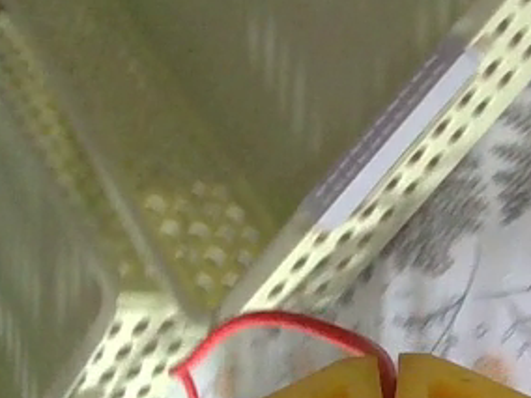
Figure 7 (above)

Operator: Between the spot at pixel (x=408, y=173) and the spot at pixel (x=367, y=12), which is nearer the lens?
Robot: spot at pixel (x=408, y=173)
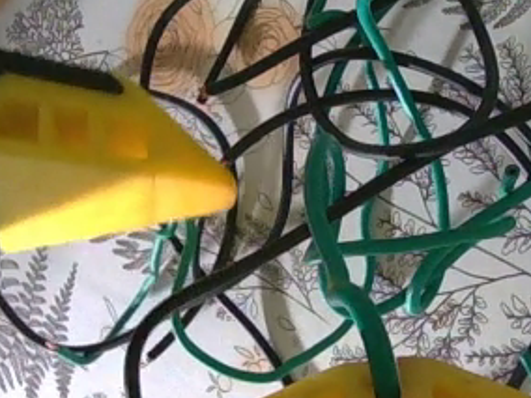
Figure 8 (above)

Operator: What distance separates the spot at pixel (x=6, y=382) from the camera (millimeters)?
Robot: 302
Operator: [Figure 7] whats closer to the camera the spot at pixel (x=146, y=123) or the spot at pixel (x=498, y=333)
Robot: spot at pixel (x=498, y=333)
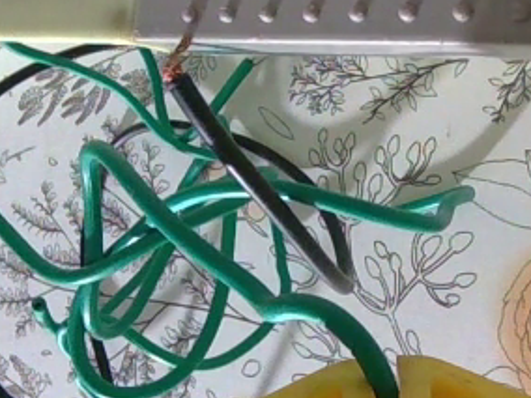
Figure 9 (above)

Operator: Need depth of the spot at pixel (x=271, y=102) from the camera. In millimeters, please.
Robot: 192
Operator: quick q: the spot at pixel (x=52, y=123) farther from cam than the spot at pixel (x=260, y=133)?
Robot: yes
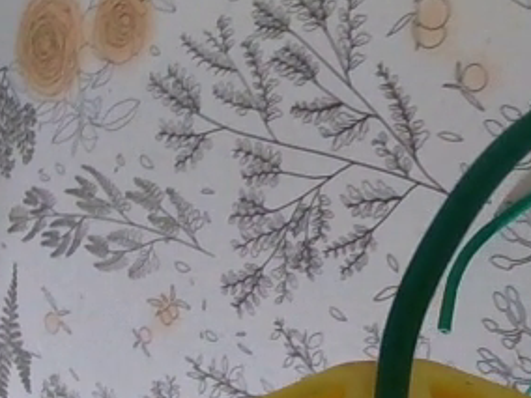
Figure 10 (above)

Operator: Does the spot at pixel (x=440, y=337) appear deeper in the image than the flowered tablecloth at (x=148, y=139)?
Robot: no
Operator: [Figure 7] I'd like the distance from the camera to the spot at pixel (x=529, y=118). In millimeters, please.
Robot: 288
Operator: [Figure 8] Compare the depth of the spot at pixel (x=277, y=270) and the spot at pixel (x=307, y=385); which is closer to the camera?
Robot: spot at pixel (x=307, y=385)
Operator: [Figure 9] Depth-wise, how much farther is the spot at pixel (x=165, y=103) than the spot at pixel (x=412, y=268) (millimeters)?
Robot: 48
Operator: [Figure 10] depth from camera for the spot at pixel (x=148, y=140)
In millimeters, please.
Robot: 250
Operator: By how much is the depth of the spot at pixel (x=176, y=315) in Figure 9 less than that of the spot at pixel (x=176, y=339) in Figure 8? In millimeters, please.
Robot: 35
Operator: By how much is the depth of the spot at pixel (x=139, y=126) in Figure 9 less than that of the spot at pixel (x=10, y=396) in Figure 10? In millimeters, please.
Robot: 93
